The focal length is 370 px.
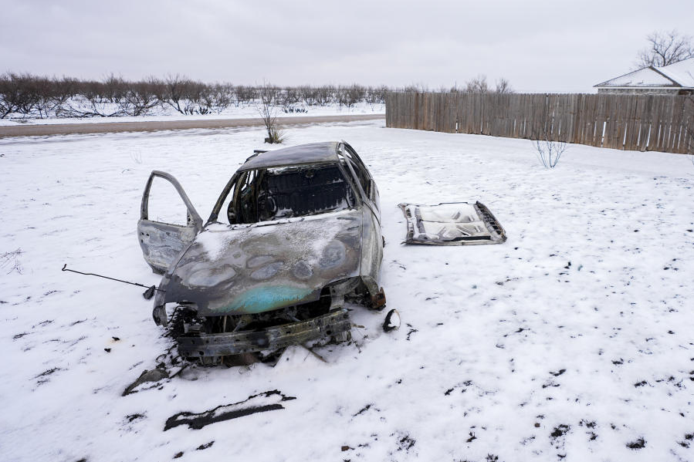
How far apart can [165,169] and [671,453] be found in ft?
34.8

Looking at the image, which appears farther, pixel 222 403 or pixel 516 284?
pixel 516 284

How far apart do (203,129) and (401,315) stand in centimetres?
1752

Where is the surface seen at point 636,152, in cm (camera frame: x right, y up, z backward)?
(826, 224, -1038)

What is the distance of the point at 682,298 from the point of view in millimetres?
3278

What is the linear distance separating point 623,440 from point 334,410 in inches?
65.7

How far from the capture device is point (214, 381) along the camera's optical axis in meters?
2.68

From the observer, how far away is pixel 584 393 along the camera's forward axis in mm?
2359

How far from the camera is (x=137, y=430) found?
2327mm

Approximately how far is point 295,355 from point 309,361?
0.12m

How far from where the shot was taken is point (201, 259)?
301cm

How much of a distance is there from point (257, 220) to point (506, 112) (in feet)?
40.1

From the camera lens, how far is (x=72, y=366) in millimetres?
2938

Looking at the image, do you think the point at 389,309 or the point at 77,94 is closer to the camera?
the point at 389,309

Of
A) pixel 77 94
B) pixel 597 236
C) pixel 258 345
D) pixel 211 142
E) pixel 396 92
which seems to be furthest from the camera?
pixel 77 94

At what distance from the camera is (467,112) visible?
1473cm

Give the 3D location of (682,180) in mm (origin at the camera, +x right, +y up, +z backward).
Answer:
(6746, 1024, -7306)

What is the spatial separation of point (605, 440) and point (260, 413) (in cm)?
205

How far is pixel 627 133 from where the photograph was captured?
10.6 meters

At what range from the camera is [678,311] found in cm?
310

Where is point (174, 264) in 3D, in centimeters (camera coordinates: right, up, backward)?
(-142, -28, -303)

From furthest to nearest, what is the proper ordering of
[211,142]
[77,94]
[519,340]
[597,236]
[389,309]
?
[77,94]
[211,142]
[597,236]
[389,309]
[519,340]
